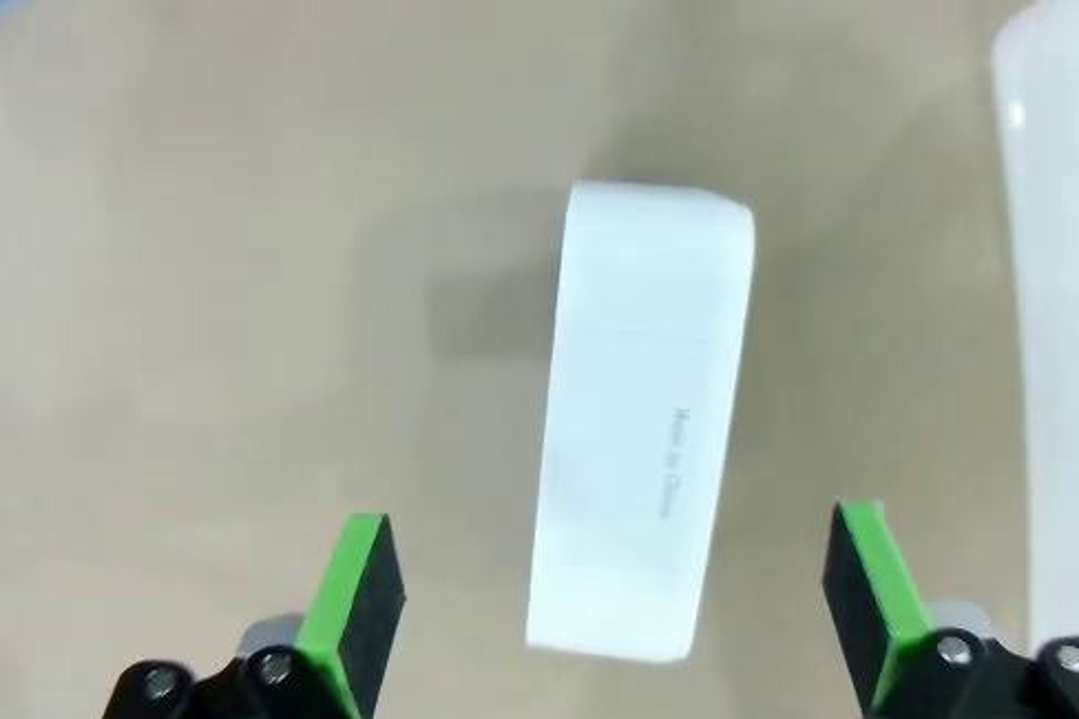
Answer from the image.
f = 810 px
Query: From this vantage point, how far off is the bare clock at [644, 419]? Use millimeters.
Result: It's roughly 199 mm from the lens.
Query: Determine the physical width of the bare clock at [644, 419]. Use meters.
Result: roughly 0.046 m
